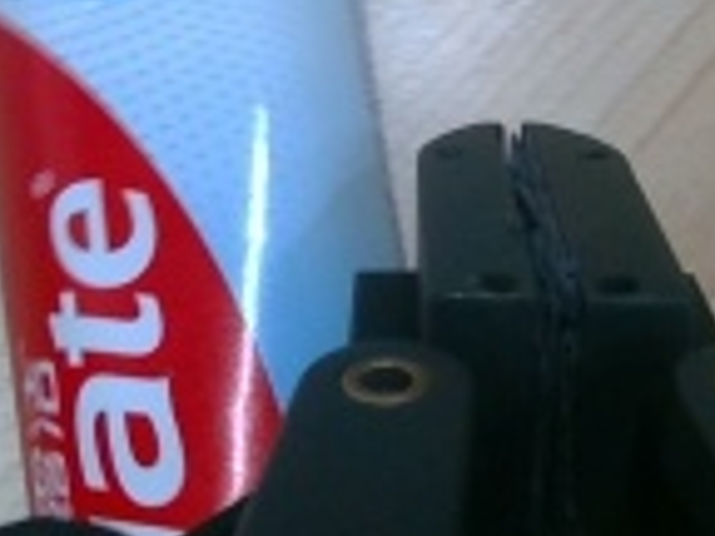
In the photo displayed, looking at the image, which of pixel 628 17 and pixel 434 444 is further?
pixel 628 17

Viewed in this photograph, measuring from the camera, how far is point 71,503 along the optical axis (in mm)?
97

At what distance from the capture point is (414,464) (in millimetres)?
68

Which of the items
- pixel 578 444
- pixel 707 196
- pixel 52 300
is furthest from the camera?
pixel 707 196

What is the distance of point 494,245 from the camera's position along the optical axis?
0.296ft

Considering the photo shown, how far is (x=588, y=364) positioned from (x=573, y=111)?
62 mm

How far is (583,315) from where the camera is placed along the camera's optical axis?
82mm

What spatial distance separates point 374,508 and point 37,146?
60 mm

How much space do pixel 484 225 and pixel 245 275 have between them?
0.02 meters

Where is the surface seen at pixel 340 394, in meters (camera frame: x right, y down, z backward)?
(-0.001, 0.009, -0.075)

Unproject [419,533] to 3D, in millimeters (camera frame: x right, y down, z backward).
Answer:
(4, 15, -62)

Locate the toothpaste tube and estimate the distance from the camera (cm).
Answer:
[136,86], 10.6 cm

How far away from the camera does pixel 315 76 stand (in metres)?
0.11

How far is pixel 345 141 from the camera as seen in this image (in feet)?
0.34

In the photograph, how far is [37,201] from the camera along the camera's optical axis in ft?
0.35

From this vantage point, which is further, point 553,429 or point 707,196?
point 707,196

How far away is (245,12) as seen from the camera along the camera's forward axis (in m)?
0.11

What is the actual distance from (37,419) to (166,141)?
2.9cm
